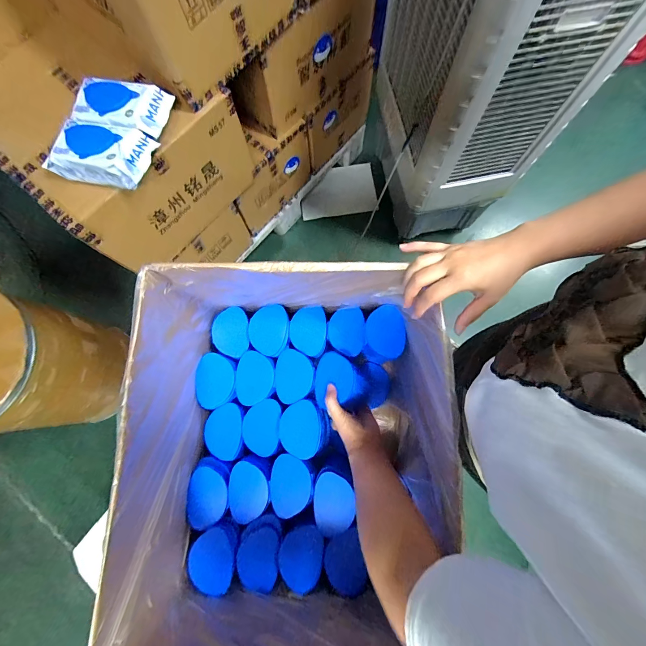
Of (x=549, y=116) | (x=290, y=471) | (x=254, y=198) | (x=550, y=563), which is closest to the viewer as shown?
(x=550, y=563)

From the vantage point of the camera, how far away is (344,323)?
1.939ft

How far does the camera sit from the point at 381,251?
1.492 m

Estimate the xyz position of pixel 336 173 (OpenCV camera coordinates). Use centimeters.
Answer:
(6.8, -74.0, 152.6)

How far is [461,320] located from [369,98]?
1268mm

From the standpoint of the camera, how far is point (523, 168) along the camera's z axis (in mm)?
958

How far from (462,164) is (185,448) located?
1015 mm

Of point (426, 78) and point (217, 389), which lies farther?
point (426, 78)

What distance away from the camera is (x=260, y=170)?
1047mm

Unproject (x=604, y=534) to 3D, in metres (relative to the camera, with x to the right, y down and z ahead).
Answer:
(0.136, 0.102, 0.150)

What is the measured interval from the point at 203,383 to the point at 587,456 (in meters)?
0.534

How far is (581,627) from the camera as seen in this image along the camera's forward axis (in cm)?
13.9

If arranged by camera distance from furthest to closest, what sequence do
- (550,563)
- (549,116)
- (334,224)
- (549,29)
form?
(334,224)
(549,116)
(549,29)
(550,563)

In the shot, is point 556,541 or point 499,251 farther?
point 499,251

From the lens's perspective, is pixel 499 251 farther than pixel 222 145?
No

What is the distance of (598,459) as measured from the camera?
167 mm

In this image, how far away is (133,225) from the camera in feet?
2.485

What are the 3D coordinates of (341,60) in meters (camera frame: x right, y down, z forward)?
(0.061, -0.883, 1.039)

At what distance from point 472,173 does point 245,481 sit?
1041 millimetres

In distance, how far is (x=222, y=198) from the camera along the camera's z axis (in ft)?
3.357

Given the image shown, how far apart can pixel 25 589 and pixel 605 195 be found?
196.0cm

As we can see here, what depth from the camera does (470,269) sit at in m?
0.348

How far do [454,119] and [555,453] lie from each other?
2.647 ft
